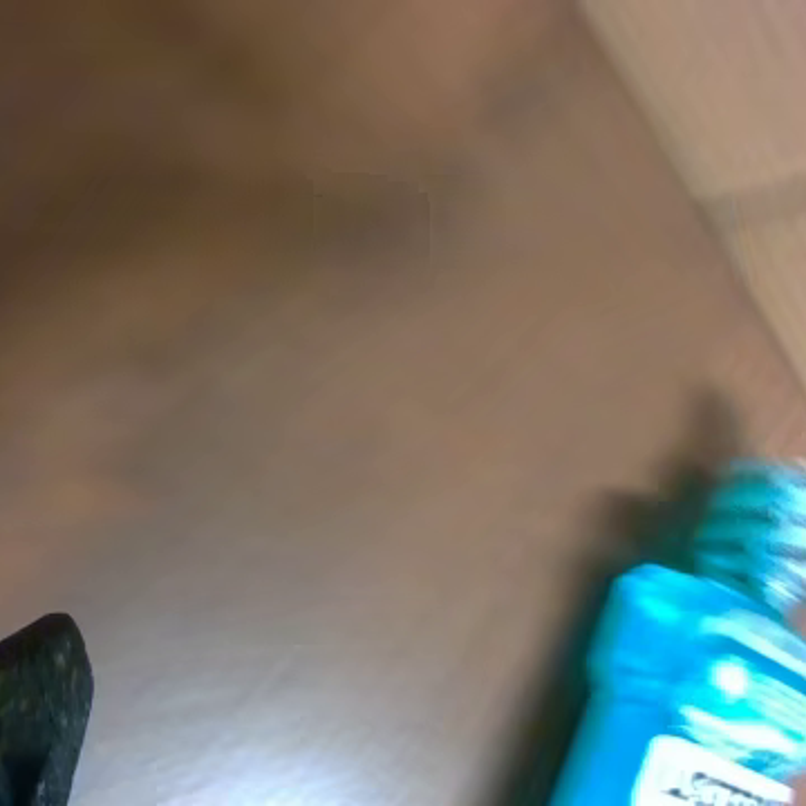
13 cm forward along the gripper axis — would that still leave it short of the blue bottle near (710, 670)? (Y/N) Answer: N
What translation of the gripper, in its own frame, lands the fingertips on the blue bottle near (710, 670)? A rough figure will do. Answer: Right by 7 cm; down by 7 cm; forward by 6 cm
